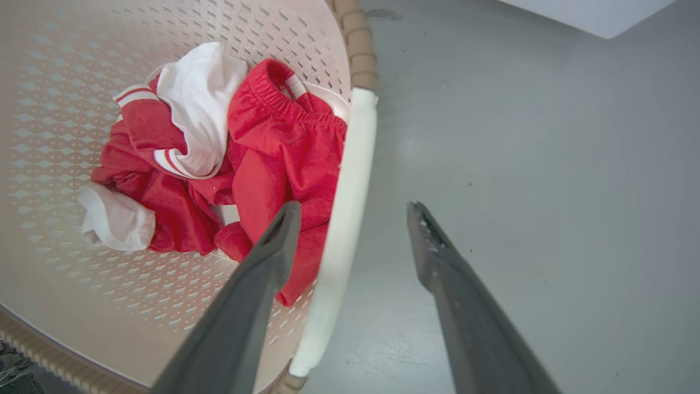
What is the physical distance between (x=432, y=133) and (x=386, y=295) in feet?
0.557

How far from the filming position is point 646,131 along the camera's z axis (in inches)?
9.02

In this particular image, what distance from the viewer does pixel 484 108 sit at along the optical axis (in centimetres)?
24.9

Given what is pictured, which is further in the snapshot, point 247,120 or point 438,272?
point 247,120

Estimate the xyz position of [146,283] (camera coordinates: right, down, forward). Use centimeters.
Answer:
(-17.7, 7.9, 22.9)

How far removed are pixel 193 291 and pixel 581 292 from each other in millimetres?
361

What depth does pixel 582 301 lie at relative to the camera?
0.250 meters

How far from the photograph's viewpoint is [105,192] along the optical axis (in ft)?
0.778

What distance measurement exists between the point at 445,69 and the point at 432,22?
0.045m

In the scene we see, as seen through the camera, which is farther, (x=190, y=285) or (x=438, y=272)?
(x=190, y=285)

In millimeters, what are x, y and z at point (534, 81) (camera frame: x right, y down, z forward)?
(169, -102, 240)

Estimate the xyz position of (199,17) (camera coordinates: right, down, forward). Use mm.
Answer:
(-118, -138, 206)

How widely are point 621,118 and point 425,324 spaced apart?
0.267 m

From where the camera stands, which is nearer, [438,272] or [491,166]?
[438,272]

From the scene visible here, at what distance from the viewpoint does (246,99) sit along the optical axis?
0.705 feet

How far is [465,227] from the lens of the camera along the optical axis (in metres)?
0.261

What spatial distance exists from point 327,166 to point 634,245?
0.296 meters

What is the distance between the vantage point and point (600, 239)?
24.4cm

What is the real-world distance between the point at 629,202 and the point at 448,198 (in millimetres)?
164

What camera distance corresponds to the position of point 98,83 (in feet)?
0.785

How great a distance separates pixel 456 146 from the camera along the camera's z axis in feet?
0.838
